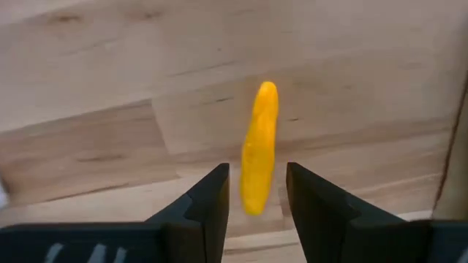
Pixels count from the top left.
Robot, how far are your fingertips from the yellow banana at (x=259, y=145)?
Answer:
Something like 1.3 cm.
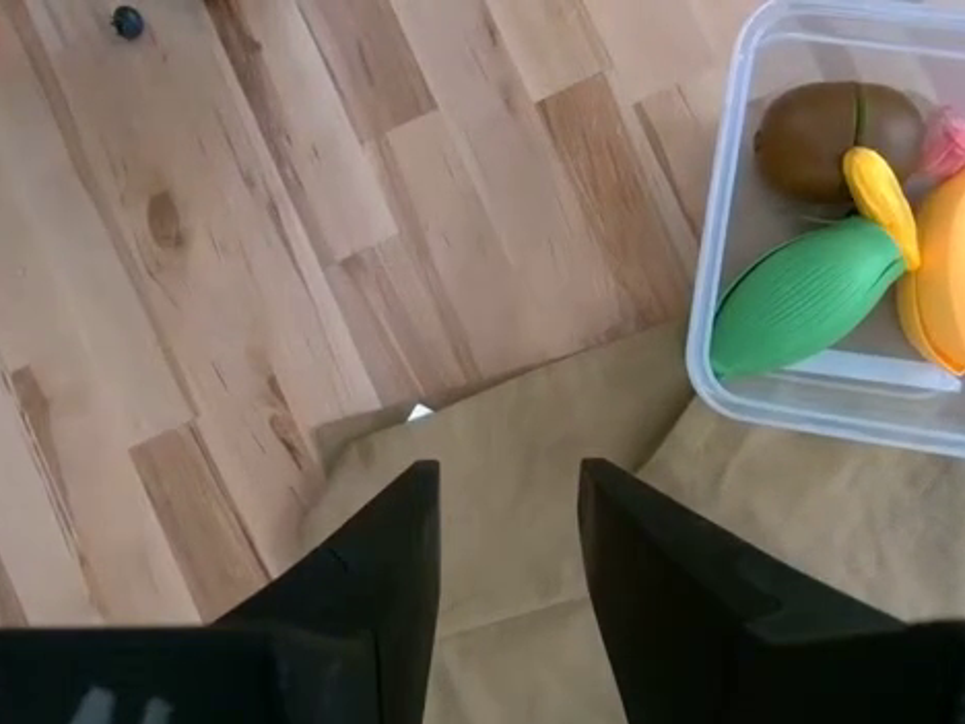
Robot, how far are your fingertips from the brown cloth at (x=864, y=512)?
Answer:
Something like 29.3 cm.
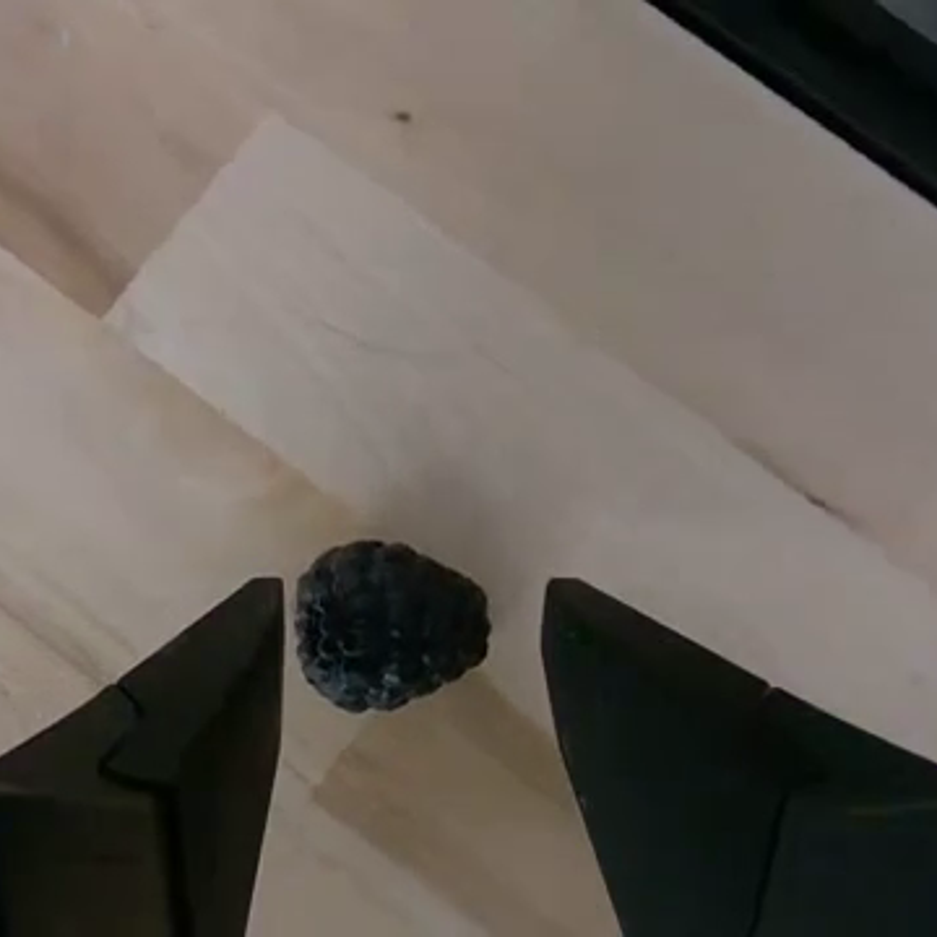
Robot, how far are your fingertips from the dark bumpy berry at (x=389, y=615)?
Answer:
Something like 0.5 cm.
